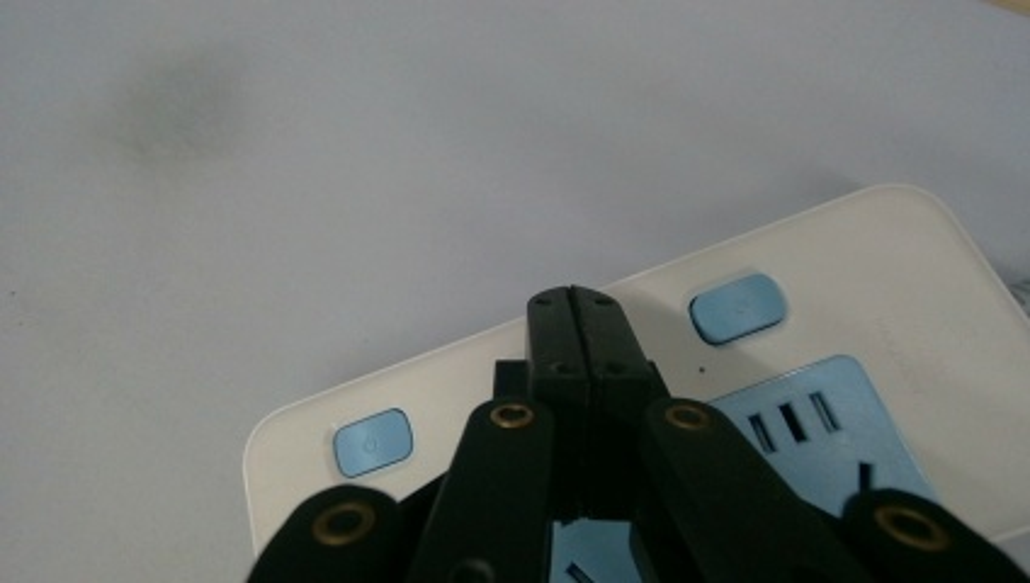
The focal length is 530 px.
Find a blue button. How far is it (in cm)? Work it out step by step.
Location: (372, 440)
Opposite edges: (337, 456), (410, 429)
Size in pixels = √((410 − 337)² + (456 − 429)²) = 78 px
Real size ≈ 1.8 cm
Depth = focal length × real size / size in pixels = 530 × 1.8 / 78 = 12.2 cm
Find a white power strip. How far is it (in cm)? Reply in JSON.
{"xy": [900, 300], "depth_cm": 10.7}
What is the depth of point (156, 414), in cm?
15.9
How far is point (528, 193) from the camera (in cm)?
15.8
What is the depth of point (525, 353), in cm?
9.2
